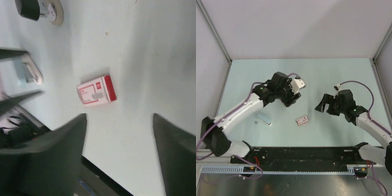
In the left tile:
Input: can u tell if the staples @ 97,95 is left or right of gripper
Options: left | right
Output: left
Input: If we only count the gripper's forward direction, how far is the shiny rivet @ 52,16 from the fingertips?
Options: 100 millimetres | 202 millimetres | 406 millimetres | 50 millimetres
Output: 202 millimetres
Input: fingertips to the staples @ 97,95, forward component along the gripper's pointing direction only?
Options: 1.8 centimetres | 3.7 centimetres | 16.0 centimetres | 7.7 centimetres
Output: 7.7 centimetres
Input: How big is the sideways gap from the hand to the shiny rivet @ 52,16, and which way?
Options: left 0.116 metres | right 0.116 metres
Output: left 0.116 metres
